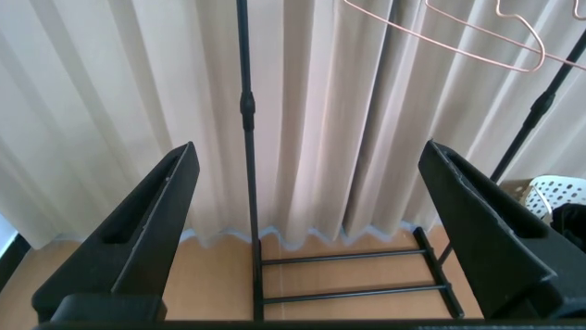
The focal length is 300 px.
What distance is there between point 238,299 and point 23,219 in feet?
3.006

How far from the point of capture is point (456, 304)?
117.6 cm

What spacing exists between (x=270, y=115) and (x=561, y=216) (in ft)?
3.498

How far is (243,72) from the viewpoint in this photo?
63.1 centimetres

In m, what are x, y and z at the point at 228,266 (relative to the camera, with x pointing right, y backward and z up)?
(-0.278, -1.299, -0.433)

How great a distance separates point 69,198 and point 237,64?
0.905m

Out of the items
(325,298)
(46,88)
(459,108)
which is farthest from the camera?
(325,298)

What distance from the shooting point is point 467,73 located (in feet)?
3.116

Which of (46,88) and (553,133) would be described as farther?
(553,133)

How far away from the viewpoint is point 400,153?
111.8 cm

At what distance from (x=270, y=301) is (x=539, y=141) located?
1.198 m

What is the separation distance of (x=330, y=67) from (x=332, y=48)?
0.055 metres

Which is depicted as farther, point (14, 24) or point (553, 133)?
point (553, 133)

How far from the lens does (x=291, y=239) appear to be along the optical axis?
133.2cm

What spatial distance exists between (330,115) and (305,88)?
17.3 cm

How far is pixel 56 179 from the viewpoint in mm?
1101

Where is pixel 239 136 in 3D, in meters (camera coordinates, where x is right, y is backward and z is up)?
(-0.177, -1.000, 0.094)

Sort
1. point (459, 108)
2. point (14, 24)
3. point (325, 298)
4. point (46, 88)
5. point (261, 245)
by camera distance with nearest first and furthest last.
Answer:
point (14, 24), point (46, 88), point (459, 108), point (325, 298), point (261, 245)

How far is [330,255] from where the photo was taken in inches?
53.36

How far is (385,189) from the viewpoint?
1.256 metres

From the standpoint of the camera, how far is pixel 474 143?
1061mm

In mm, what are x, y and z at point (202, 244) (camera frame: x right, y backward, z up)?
(-412, -1374, -358)

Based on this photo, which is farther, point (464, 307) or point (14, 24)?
point (464, 307)
